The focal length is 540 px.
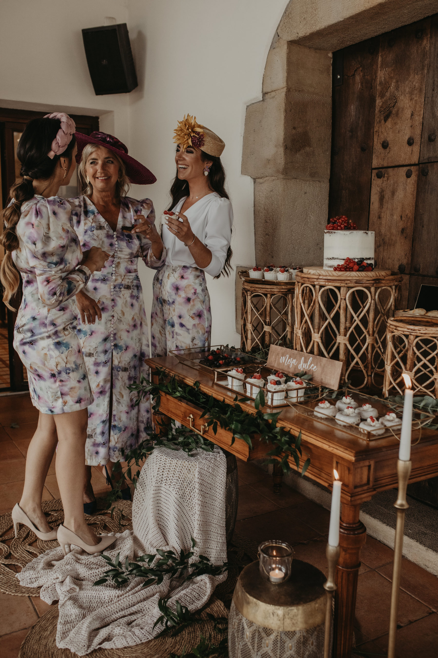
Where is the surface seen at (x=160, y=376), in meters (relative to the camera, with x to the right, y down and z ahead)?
(-0.24, 0.19, 2.20)

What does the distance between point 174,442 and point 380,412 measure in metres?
0.82

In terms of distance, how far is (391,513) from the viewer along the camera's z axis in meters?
2.14

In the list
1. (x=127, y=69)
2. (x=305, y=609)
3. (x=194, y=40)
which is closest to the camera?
(x=305, y=609)

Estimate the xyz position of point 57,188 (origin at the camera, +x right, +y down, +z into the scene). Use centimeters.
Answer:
(-61, -53, 203)

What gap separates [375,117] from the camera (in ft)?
8.10

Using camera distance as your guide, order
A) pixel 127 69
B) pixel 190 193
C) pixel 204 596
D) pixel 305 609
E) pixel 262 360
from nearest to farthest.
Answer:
pixel 305 609, pixel 204 596, pixel 262 360, pixel 190 193, pixel 127 69

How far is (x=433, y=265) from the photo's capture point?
2256 millimetres

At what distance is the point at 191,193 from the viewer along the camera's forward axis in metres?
2.57

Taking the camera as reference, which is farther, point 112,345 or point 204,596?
point 112,345

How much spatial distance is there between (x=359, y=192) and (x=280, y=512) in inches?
61.0

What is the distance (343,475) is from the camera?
1.35 metres

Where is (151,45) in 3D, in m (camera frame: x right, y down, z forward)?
(-0.50, -2.07, 3.94)

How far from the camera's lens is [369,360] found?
193 cm

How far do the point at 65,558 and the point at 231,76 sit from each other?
2.58 m

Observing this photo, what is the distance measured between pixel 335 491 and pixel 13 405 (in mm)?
3470

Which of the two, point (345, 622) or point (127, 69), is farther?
point (127, 69)

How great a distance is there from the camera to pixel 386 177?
7.98 feet

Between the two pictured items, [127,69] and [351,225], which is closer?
[351,225]

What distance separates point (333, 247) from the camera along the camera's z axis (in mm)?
1944

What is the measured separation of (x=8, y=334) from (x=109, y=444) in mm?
2400

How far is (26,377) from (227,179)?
244 centimetres

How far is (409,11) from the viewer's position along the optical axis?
211 centimetres
